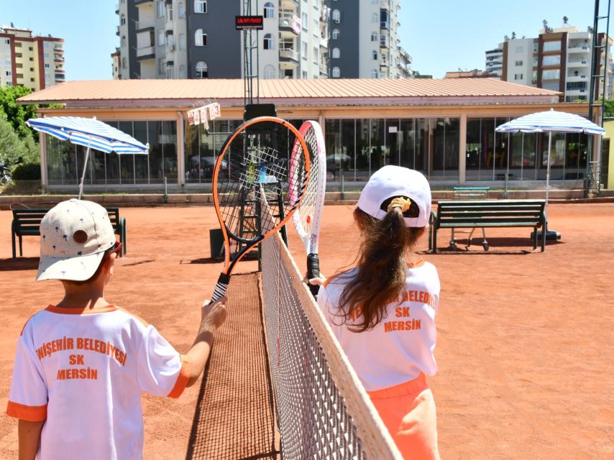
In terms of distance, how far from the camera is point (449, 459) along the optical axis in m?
4.03

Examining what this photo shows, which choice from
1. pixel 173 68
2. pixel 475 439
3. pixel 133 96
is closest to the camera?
pixel 475 439

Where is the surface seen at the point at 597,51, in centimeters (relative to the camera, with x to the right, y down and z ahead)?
(1245, -769, 2774)

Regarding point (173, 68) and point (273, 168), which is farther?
point (173, 68)

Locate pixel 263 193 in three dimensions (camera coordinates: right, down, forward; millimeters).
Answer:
(-341, -285, 4848)

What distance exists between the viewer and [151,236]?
1622 centimetres

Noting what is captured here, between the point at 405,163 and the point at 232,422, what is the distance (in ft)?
94.2

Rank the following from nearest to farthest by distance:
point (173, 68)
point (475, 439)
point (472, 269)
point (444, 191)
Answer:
point (475, 439) → point (472, 269) → point (444, 191) → point (173, 68)

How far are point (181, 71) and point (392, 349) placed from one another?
6260cm

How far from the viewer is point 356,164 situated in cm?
3276

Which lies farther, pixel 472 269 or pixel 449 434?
pixel 472 269

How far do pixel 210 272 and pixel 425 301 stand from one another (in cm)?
863

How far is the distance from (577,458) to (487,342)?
256 centimetres

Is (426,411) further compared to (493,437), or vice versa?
(493,437)

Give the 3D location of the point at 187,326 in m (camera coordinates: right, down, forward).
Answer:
(-1.39, 1.11, 7.19)

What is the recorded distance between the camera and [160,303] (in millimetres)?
8369

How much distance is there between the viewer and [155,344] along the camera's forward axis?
2.16 metres

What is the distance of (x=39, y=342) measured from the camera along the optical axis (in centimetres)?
206

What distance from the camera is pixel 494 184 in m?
31.9

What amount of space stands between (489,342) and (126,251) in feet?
29.0

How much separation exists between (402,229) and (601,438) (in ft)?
9.84

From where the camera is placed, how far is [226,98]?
101ft

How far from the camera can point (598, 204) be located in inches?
1018
